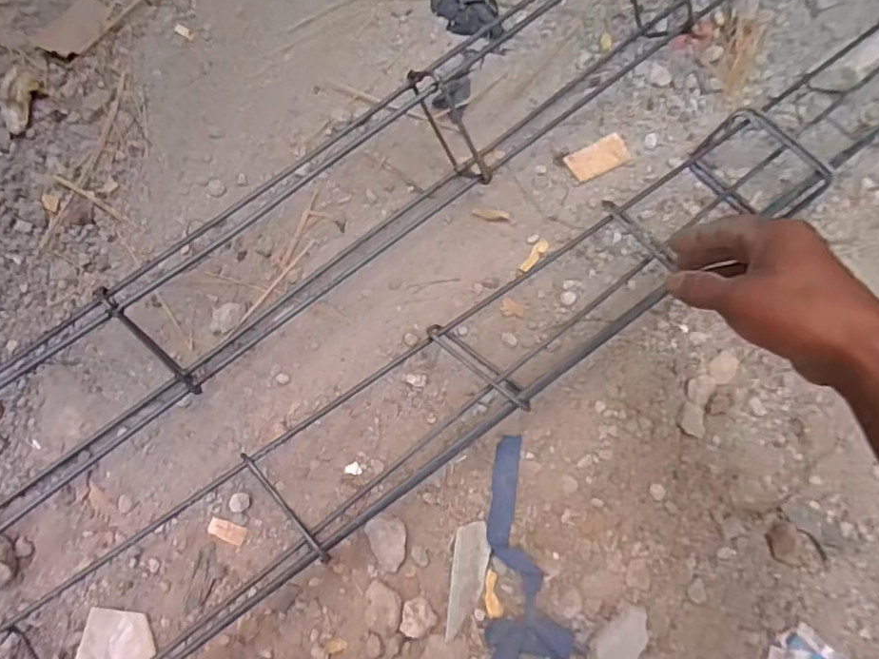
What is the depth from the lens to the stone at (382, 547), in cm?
51.5
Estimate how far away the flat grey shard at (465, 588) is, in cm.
50.6
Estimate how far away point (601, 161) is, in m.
0.602
